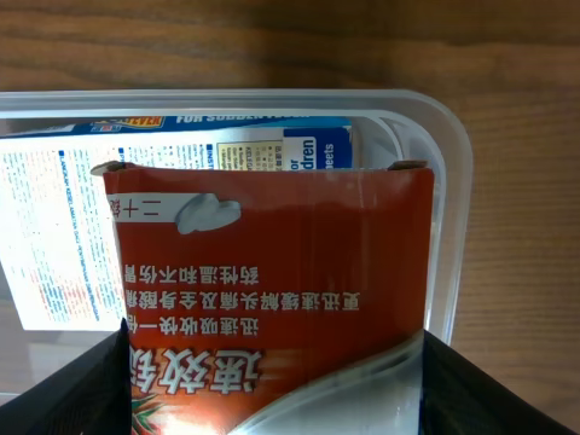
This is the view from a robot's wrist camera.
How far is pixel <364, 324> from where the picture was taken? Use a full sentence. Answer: Looking through the camera, pixel <364, 324> is about 0.078 m away.
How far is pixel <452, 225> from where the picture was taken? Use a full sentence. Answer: Looking through the camera, pixel <452, 225> is about 0.208 m away.
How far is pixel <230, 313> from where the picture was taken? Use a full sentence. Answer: Looking through the camera, pixel <230, 313> is about 0.076 m away.
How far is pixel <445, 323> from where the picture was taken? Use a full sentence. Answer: Looking through the camera, pixel <445, 323> is about 0.228 m away.
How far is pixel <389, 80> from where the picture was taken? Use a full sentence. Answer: Looking through the camera, pixel <389, 80> is about 0.185 m away.
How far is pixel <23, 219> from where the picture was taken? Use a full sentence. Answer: Looking through the camera, pixel <23, 219> is about 0.175 m away.
